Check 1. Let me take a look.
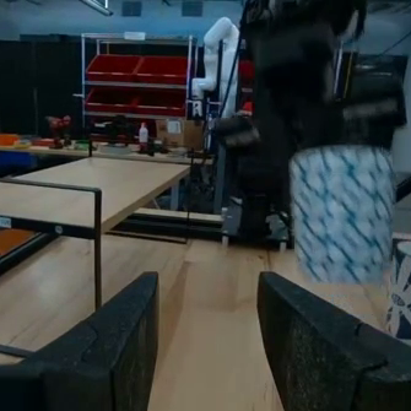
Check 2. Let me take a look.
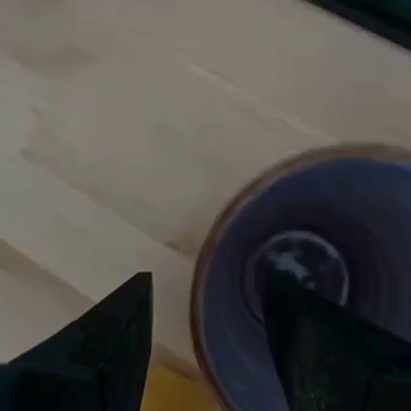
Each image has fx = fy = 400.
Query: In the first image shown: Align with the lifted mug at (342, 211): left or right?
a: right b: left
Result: a
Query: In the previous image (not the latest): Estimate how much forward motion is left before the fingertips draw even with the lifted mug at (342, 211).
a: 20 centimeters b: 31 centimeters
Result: a
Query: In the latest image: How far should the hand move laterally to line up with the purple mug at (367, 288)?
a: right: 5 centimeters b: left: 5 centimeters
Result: a
